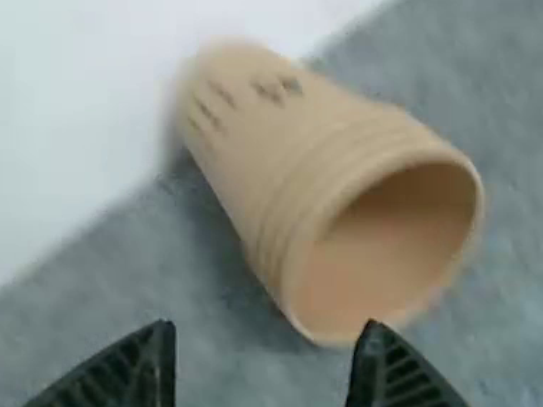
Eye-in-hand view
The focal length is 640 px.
How far apart, point to point, are point (449,283) and point (152,126)?
1: 150 mm
2: 73 mm
1
how far away is point (512,367) from the camera in this shot
1: 224 mm
2: 122 mm
1
Point (145,278) — depth?
1: 633 mm
2: 293 mm
3: 136 mm
4: 1366 mm
2
